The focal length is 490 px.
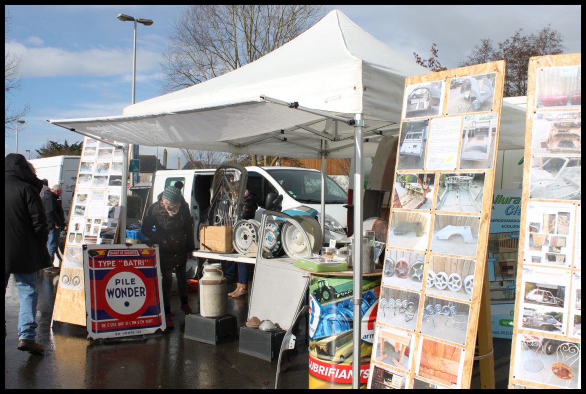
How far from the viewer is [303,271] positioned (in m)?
4.90

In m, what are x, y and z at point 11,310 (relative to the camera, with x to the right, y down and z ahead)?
(-4.18, 1.68, 7.21)

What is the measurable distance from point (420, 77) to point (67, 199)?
13.8 metres

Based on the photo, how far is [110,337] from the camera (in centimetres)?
544

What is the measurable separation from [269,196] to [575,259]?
5320mm

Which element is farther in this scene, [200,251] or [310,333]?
[200,251]

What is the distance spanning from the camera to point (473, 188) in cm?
320

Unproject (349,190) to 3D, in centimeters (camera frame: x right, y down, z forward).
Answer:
(84, -9, 728)

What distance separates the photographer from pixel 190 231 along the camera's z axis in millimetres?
6391

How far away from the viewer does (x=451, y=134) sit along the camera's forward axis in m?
3.36

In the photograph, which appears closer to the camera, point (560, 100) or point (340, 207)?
point (560, 100)

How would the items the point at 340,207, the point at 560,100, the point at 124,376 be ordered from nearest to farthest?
the point at 560,100, the point at 124,376, the point at 340,207

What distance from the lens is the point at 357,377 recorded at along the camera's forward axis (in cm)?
367

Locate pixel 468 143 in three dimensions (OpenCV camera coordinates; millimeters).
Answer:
(1178, -359, 3273)

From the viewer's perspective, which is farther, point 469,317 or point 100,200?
point 100,200

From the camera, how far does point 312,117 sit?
4.00 metres

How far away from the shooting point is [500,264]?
5.48m

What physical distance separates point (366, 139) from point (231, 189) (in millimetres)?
2014

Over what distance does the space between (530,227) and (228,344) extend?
3.60 meters

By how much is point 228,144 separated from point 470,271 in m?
4.36

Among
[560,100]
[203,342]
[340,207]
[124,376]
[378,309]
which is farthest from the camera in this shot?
[340,207]

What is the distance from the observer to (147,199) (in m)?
10.2

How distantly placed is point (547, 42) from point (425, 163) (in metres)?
17.6
